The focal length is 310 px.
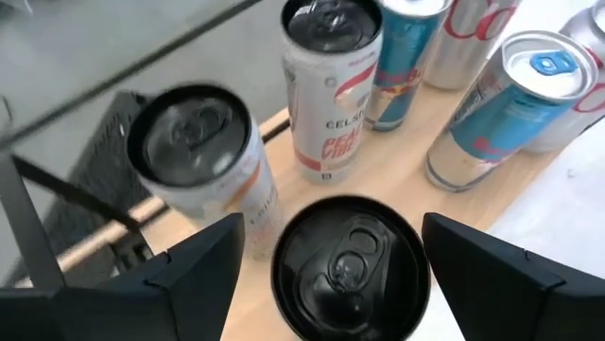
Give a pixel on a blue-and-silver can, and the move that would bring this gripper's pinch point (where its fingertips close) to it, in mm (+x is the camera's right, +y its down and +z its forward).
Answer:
[495,113], offset (104, -55, 73)

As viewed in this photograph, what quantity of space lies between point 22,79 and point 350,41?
209.3cm

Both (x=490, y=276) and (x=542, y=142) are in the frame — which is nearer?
(x=490, y=276)

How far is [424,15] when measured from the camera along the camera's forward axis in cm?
19.2

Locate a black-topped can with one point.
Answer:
[349,268]

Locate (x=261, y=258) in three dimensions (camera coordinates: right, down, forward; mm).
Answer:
(-35, 67, 245)

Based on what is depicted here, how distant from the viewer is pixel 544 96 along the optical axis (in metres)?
0.160

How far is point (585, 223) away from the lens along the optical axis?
0.305 meters

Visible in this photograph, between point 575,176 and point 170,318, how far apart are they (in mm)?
419

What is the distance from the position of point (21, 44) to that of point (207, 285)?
2370 millimetres

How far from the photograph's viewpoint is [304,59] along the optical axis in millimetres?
156

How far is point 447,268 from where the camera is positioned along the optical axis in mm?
91

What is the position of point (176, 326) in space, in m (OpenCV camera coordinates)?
(-0.027, 0.031, 0.063)

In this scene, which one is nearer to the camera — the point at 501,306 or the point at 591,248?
the point at 501,306

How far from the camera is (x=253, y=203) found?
158 millimetres

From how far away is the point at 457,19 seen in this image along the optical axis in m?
0.253

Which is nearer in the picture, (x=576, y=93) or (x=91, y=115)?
(x=576, y=93)

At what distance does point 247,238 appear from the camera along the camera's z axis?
7.61 inches

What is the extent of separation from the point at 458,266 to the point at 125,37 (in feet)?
6.829
